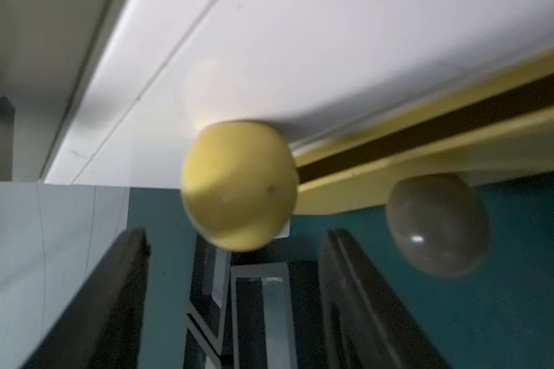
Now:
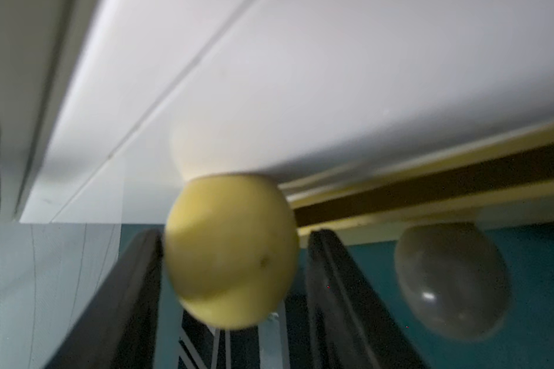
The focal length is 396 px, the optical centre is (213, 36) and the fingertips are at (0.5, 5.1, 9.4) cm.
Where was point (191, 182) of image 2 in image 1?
[204, 129]
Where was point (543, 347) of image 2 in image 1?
[523, 287]
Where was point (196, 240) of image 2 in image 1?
[211, 169]
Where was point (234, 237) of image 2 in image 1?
[244, 170]
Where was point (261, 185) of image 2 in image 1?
[266, 130]
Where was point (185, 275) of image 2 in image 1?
[199, 207]
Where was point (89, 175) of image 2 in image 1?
[117, 121]
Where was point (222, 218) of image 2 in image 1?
[233, 155]
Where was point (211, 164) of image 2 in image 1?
[223, 110]
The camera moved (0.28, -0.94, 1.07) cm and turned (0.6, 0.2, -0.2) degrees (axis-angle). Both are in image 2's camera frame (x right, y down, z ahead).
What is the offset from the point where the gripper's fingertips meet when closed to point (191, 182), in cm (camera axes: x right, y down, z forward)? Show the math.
Same point in image 1: (204, 129)
Lens distortion: small
With the camera's turn undone = (204, 129) rotated by (-0.6, -0.2, 0.2) degrees = (202, 133)
Shift in y = 133 − 182 = -49 px
Pixels from centre = 133 − 36 = 97 px
Depth = (focal length × move down − pixels from centre × move ahead) / shift = (396 × (-0.94) − 97 × 1.07) / (-49) = (-372.24 − 103.79) / (-49) = -476.03 / (-49) = 9.7 cm
Right of the camera ≈ -0.6 cm
Down from the camera ≈ 3.3 cm
Offset = (right, down, depth) − fingertips = (-0.6, 3.3, 9.7) − (0.5, 5.1, 9.4) = (-1.1, -1.8, 0.3) cm
Between the fingers? maybe
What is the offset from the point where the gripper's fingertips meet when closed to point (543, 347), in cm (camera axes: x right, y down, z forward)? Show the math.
Same point in image 1: (523, 287)
Lens distortion: small
With the camera's turn undone = (523, 287) rotated by (-0.6, -0.2, 0.2) degrees = (522, 293)
Shift in y = 293 − 347 = -54 px
Pixels from centre = 293 − 36 = 257 px
Depth = (focal length × move down − pixels from centre × move ahead) / shift = (396 × (-0.94) − 257 × 1.07) / (-54) = (-372.24 − 274.99) / (-54) = -647.23 / (-54) = 12.0 cm
Right of the camera ≈ 10.0 cm
Down from the camera ≈ 8.8 cm
Offset = (right, down, depth) − fingertips = (10.0, 8.8, 12.0) − (0.5, 5.1, 9.4) = (9.5, 3.7, 2.6) cm
Between the fingers? no
